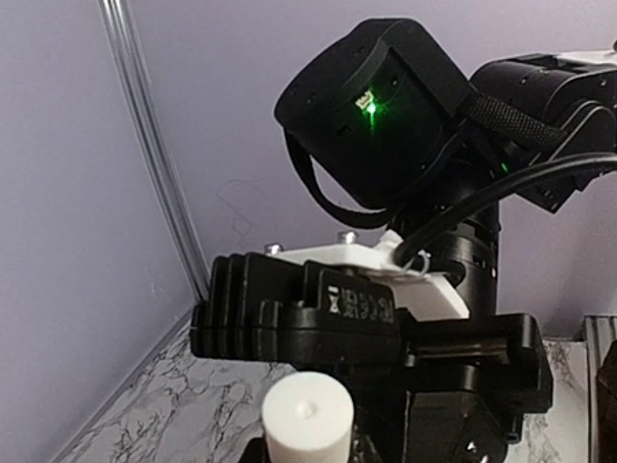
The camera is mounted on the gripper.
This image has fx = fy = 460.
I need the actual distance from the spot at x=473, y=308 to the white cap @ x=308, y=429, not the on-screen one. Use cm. 12.0
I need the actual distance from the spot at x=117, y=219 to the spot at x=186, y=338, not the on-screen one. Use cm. 25.0
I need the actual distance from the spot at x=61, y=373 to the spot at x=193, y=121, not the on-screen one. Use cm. 47.3
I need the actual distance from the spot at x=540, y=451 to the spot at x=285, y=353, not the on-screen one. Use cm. 52.9
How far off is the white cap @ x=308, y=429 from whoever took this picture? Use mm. 71
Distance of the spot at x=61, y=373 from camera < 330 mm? No
